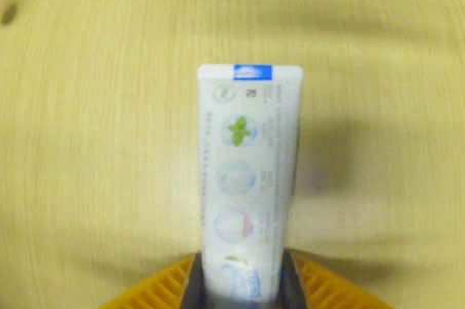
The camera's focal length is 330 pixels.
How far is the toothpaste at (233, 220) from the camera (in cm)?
11.6
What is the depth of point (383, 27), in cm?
16.2
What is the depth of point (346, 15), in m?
0.164
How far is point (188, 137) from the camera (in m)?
0.151
